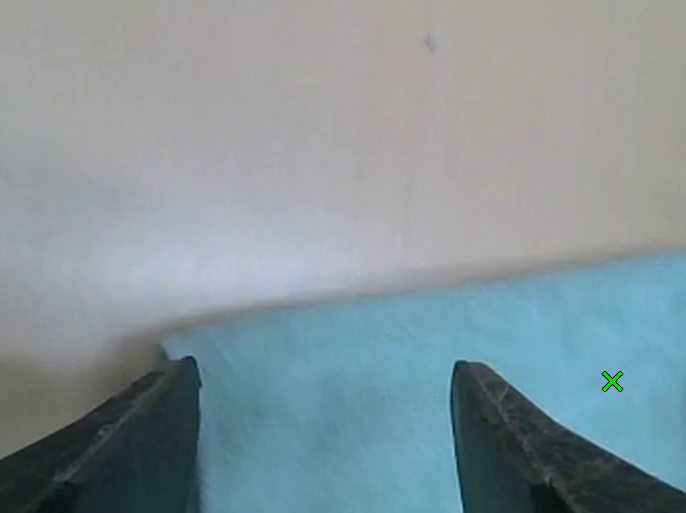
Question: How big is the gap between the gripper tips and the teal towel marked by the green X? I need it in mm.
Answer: About 163 millimeters

